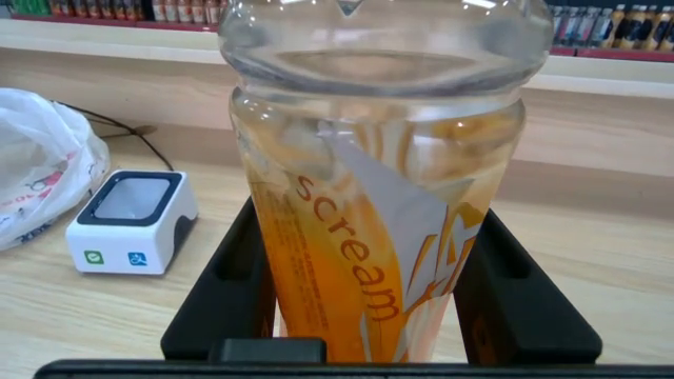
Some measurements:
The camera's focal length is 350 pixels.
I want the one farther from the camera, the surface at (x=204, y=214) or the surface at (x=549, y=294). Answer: The surface at (x=204, y=214)
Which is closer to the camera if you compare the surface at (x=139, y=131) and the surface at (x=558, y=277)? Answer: The surface at (x=558, y=277)
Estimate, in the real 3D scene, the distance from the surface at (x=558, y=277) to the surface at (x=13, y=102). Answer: ~75.8 cm
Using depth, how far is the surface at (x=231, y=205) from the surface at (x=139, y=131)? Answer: ~32.9 cm
